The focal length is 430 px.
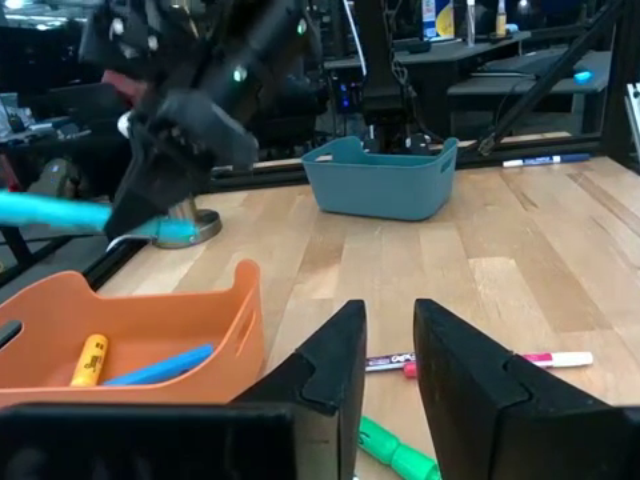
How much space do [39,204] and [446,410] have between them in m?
0.29

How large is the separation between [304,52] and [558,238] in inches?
13.75

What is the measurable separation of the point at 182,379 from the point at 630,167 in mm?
713

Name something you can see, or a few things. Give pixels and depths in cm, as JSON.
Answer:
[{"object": "blue marker", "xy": [162, 366], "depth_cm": 35.5}]

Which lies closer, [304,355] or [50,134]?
[304,355]

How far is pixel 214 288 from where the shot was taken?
0.49 m

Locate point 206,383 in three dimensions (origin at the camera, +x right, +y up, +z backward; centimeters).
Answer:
(-6.6, -8.3, -25.5)

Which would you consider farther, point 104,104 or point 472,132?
point 104,104

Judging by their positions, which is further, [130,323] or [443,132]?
[443,132]

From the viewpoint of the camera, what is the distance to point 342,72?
1.23 meters

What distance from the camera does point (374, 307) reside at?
1.351 ft

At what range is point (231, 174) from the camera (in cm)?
85.5

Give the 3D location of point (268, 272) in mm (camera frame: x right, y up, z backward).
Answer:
(-58, -38, -506)

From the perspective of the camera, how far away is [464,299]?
0.40m

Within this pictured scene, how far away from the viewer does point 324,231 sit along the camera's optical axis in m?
0.59

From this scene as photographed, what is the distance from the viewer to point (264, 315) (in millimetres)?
426

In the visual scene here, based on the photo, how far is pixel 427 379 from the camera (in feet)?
0.29

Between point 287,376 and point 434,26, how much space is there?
1708 mm
